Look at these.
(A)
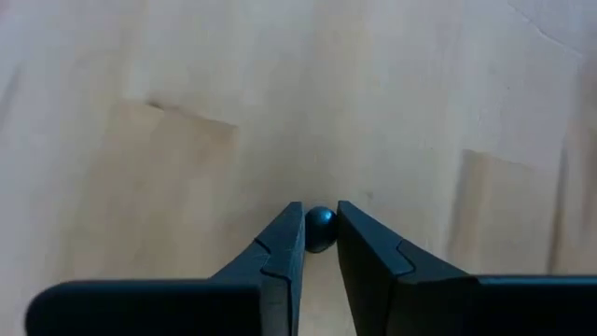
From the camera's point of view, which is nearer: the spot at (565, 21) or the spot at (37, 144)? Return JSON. {"value": "spot at (37, 144)"}
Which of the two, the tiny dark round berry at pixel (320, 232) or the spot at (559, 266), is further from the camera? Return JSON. {"value": "spot at (559, 266)"}
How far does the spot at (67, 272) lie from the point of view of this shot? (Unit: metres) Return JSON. {"value_m": 0.106}
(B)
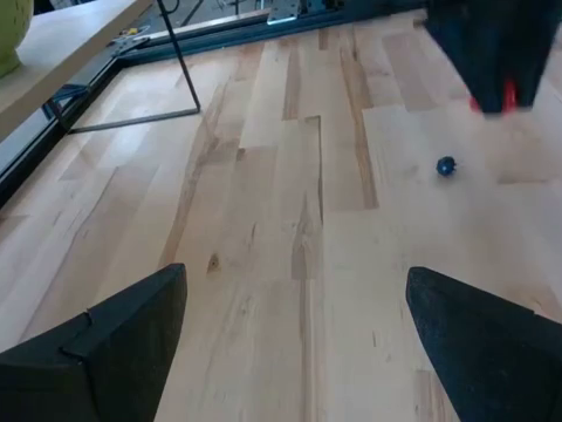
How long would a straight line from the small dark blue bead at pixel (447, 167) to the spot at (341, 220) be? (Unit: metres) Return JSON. {"value_m": 0.093}
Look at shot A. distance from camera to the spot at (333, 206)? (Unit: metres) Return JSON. {"value_m": 0.117}
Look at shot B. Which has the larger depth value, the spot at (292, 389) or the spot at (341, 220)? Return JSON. {"value": "spot at (341, 220)"}
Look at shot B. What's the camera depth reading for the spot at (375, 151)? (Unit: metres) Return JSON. {"value_m": 0.341}
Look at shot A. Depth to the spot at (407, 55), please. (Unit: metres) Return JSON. {"value_m": 0.124}
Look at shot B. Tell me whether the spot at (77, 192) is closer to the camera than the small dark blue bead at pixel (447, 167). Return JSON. {"value": false}
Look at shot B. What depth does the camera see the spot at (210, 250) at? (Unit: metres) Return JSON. {"value_m": 0.289}
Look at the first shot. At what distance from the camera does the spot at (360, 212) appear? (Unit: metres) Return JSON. {"value_m": 0.096}
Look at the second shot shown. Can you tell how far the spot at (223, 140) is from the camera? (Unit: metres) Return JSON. {"value_m": 0.411}
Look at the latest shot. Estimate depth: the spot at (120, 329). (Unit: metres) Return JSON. {"value_m": 0.068}
